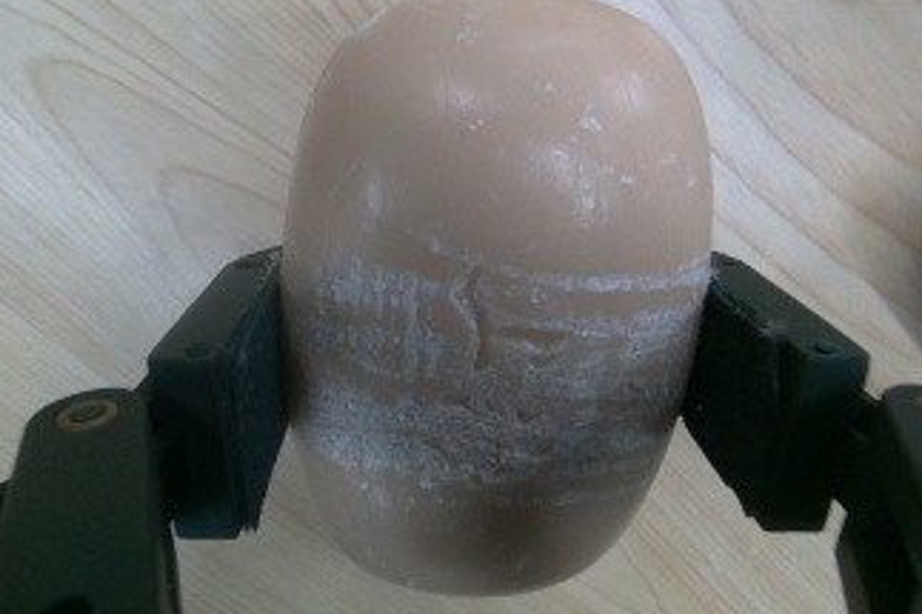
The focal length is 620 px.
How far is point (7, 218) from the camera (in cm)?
12.6
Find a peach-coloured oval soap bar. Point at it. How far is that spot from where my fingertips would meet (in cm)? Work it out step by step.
Where the fingertips would meet: at (493, 307), depth: about 11.2 cm
Peach-coloured oval soap bar: at (498, 258), depth: about 6.0 cm
Forward = object depth - fingertip depth = 6.0 - 11.2 = -5.2 cm
Right of the fingertips: about -0.4 cm
Down from the fingertips: about -0.8 cm
Total distance = sqrt(forward^2 + right^2 + down^2) = sqrt((-5.2)^2 + (-0.4)^2 + (-0.8)^2) = 5.3 cm
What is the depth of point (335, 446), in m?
0.071
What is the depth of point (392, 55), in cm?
6.1
